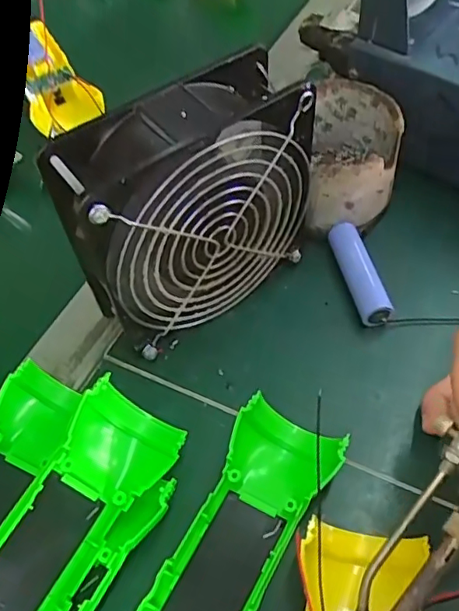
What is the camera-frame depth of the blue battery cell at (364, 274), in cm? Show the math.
Opposite edges: (338, 223), (382, 325)
Real span across the line of sight ≈ 6.4 cm
Span in the image = √((382 - 338)² + (325 - 223)²) = 111 px
Focal length ≈ 560 px
Depth = focal length · real span / span in the image = 560 · 6.4 / 111 = 32.3 cm
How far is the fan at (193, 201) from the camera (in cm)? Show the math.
Opposite edges: (56, 212), (315, 87)
Real span across the line of sight ≈ 14.4 cm
Span in the image = √((315 - 56)² + (212 - 87)²) = 288 px
Depth = focal length · real span / span in the image = 560 · 14.4 / 288 = 28.0 cm
